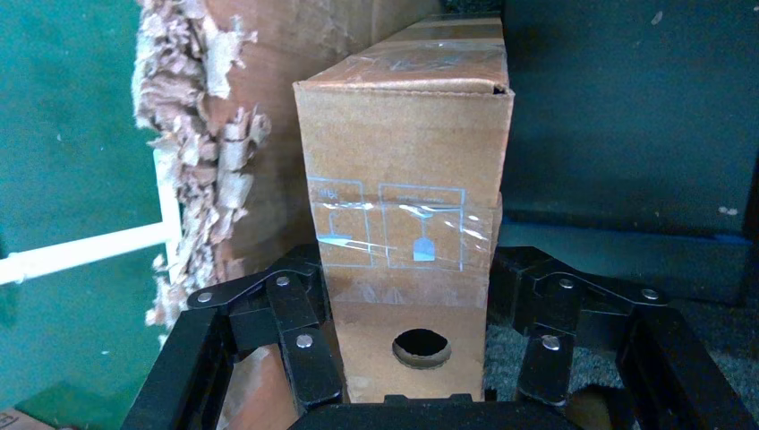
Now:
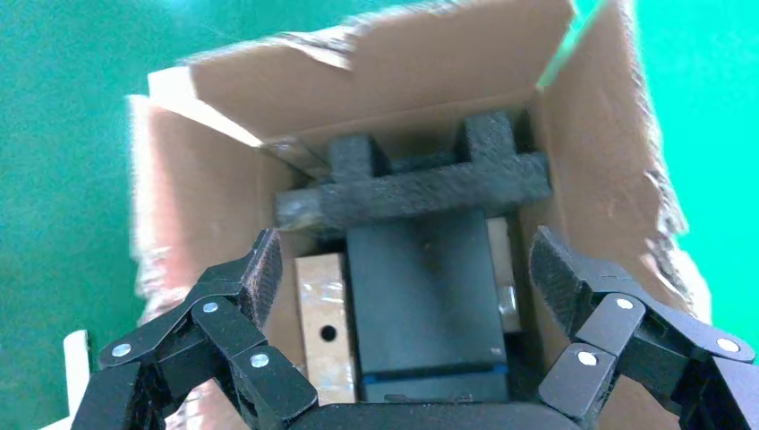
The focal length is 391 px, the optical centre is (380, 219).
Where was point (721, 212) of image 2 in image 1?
out of view
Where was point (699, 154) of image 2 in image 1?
out of view
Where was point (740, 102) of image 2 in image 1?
out of view
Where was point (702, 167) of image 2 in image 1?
out of view
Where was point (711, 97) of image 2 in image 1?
out of view
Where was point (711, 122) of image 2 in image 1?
out of view
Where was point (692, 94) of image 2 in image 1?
out of view
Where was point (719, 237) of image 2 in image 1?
out of view
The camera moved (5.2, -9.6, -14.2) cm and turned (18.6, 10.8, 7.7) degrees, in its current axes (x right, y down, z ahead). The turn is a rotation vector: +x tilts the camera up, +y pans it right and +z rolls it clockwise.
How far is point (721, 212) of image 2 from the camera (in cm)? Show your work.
Match in image 1: out of view, so can't triangulate
Depth ≈ 34.2 cm
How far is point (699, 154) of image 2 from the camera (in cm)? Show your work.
Match in image 1: out of view, so can't triangulate
Depth ≈ 34.6 cm
